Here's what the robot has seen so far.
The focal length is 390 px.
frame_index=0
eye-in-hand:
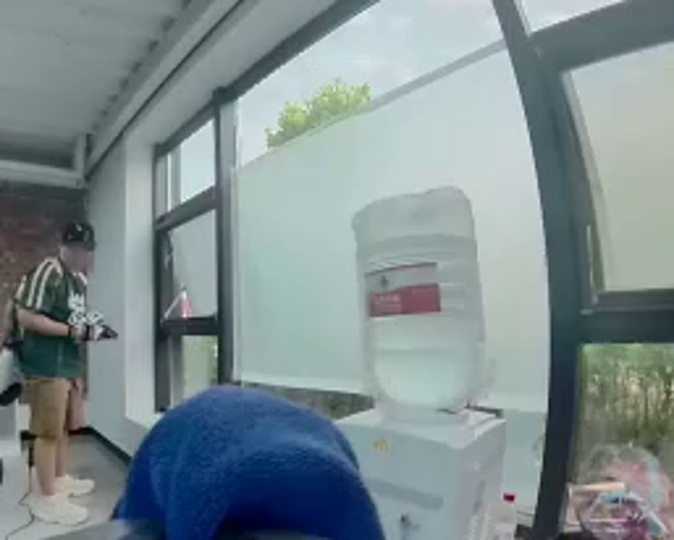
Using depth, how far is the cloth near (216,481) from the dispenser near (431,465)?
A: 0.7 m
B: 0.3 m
A

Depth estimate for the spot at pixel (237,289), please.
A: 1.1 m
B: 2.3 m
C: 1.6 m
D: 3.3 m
B

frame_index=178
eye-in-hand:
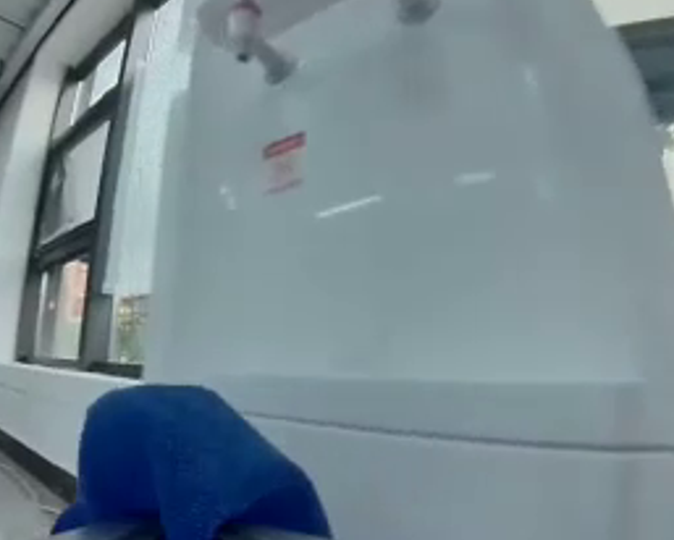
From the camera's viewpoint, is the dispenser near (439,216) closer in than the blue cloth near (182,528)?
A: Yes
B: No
B

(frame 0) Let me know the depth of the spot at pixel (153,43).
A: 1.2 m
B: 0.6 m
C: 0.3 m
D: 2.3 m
D

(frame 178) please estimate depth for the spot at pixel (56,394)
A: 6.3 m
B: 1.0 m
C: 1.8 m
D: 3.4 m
B

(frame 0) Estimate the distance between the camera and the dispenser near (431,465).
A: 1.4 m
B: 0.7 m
B

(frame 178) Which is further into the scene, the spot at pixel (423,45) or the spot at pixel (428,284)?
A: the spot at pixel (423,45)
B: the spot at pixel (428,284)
A

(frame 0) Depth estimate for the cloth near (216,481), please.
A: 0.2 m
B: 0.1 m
B

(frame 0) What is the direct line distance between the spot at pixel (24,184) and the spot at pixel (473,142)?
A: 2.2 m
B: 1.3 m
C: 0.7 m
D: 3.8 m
D

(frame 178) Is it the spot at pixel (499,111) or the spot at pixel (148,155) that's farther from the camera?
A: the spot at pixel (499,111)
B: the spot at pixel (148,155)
B

